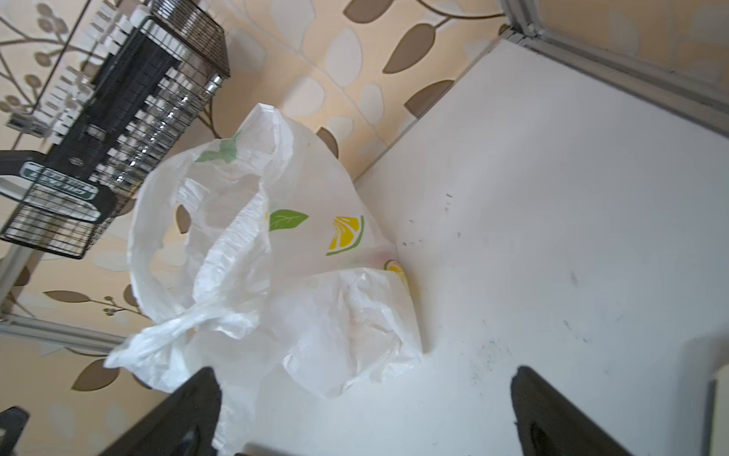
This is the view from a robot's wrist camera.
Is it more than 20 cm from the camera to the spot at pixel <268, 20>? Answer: Yep.
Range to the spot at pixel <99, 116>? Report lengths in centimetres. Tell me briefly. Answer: Approximately 33.7 cm.
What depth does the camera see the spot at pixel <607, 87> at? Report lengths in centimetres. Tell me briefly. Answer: Roughly 35.2 cm from the viewpoint.
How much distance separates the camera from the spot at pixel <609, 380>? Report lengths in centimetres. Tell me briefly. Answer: 25.4 cm.
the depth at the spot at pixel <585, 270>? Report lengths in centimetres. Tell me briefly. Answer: Close to 29.5 cm.
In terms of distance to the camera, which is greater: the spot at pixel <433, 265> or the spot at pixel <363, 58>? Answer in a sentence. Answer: The spot at pixel <363, 58> is the farther one.
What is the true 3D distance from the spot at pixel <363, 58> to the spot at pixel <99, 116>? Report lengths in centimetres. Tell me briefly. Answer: Roughly 38.9 cm in a straight line.
